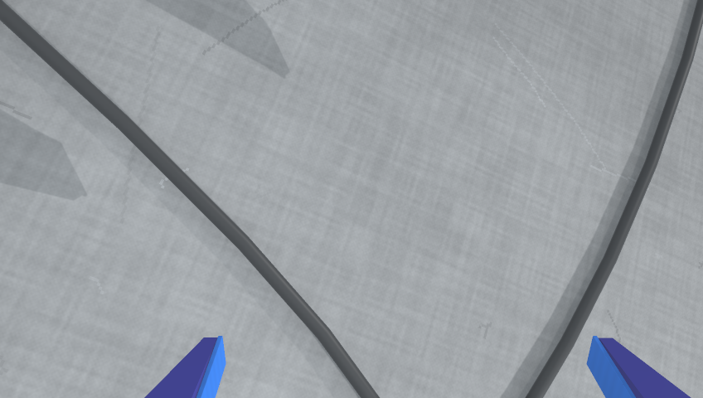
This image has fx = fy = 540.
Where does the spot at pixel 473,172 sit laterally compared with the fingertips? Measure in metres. Approximately 0.025 m to the right.
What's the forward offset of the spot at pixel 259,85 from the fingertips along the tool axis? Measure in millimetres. 63 mm ahead.
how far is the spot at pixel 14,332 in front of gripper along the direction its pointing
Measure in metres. 0.012 m.
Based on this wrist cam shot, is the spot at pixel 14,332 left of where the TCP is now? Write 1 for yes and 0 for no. 1
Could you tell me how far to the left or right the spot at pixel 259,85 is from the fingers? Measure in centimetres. For the spot at pixel 259,85: 3.6 cm to the left.
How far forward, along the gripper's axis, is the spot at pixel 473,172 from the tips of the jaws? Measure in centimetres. I'd say 6.6 cm.
